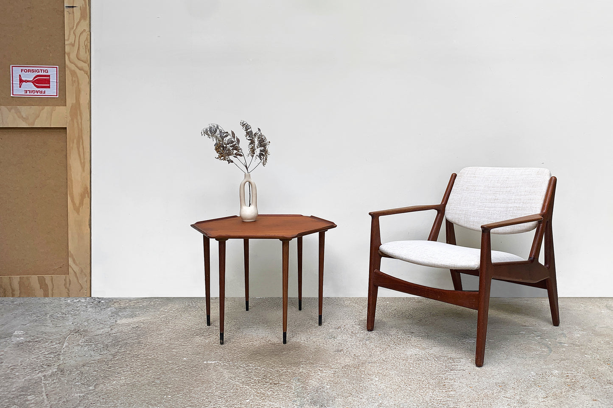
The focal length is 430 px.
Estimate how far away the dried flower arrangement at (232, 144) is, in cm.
231.1
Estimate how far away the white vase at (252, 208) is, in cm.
236.3
